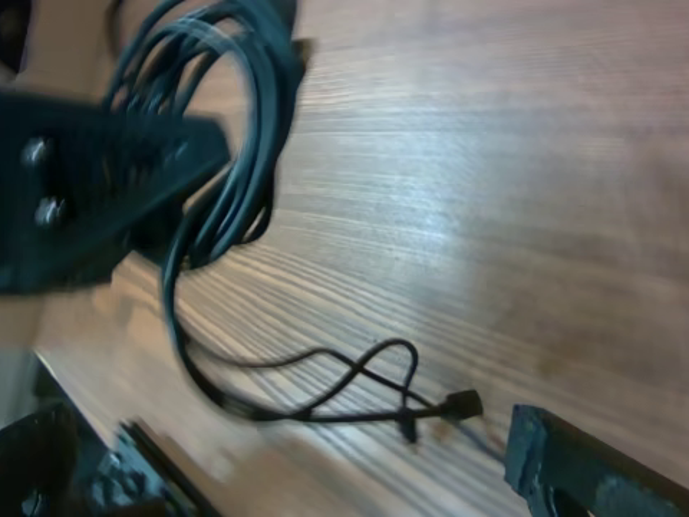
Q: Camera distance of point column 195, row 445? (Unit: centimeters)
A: 42.5 cm
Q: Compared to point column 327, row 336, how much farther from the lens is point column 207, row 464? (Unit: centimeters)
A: 6.9 cm
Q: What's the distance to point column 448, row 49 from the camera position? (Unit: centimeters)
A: 31.0 cm
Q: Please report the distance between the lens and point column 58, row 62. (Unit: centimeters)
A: 69.9 cm
